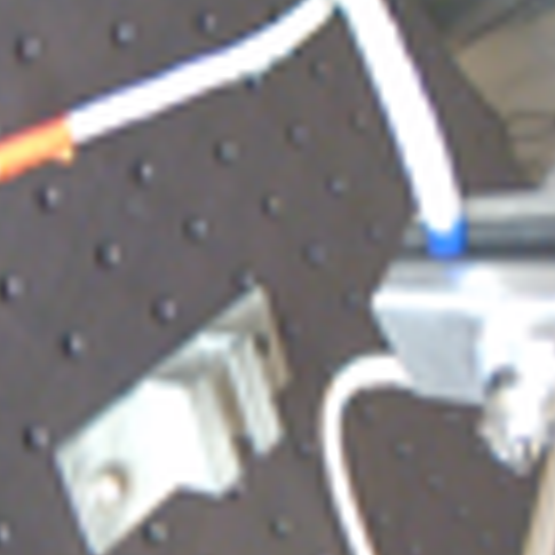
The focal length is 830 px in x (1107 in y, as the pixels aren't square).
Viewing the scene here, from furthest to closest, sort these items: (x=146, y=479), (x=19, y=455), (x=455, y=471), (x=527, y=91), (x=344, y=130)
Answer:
(x=527, y=91) → (x=455, y=471) → (x=344, y=130) → (x=146, y=479) → (x=19, y=455)

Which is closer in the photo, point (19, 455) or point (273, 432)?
point (19, 455)

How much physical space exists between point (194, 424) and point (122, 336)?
0.111 ft

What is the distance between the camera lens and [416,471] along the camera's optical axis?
1.154 feet

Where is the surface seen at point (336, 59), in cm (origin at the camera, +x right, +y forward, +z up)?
(2.4, 32.8, 6.5)

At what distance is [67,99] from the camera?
25.1cm

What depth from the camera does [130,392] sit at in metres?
0.262

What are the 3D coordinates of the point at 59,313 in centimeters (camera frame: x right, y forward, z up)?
(-6.6, 24.7, -0.8)

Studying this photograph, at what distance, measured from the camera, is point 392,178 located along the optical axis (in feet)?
1.140

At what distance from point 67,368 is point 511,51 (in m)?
1.275

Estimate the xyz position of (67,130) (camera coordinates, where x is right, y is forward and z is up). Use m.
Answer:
(-0.063, 0.242, 0.033)

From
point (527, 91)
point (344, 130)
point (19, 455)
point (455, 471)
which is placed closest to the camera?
point (19, 455)

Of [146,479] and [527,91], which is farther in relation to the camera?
[527,91]

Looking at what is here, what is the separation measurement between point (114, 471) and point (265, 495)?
0.065 m

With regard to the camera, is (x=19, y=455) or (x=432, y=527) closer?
(x=19, y=455)

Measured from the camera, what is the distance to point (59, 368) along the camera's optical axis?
24.7cm

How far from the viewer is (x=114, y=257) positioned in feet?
0.855

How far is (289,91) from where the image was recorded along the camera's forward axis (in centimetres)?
31.0

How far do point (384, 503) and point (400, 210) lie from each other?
93 mm

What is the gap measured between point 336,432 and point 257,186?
79mm

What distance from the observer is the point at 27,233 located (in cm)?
24.1

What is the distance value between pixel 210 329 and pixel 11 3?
0.104 m

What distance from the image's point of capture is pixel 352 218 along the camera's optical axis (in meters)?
0.331
